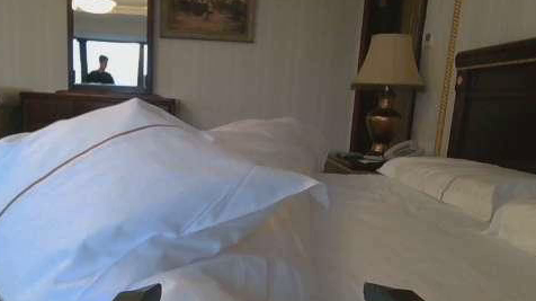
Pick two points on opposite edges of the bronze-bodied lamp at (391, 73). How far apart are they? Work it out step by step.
Actual span ≈ 58.3 cm
Endpoints: (368, 130), (407, 35)
Span in the image = √((407 − 368)² + (130 − 35)²) = 103 px
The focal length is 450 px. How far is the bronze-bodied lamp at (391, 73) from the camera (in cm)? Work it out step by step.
Distance from the camera = focal length × actual span / span in the image = 450 × 58.3 / 103 = 254.7 cm
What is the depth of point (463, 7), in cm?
229.0
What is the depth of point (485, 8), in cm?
210.6
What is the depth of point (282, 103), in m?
3.906
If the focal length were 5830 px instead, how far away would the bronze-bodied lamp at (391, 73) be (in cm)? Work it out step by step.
Distance from the camera = focal length × actual span / span in the image = 5830 × 58.3 / 103 = 3299.9 cm
